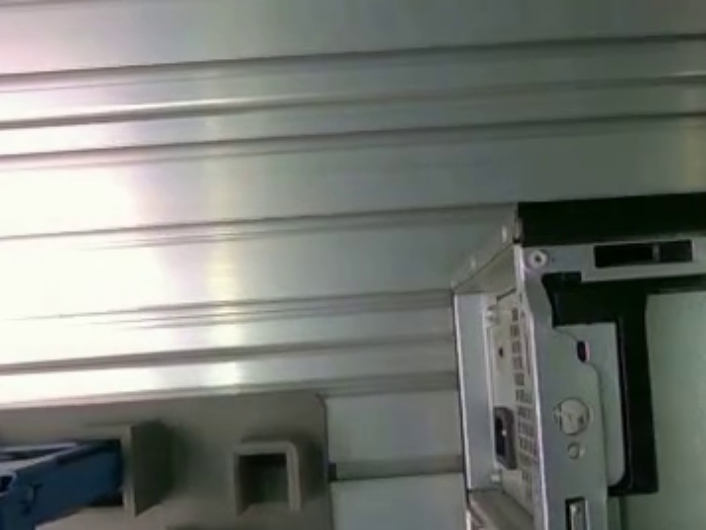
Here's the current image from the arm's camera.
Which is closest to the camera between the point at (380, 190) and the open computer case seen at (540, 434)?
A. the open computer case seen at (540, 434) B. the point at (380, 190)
A
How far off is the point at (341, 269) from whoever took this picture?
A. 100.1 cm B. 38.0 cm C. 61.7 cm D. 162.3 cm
B
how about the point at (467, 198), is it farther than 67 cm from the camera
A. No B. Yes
A
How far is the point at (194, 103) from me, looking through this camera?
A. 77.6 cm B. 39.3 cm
B
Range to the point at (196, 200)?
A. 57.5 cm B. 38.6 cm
B
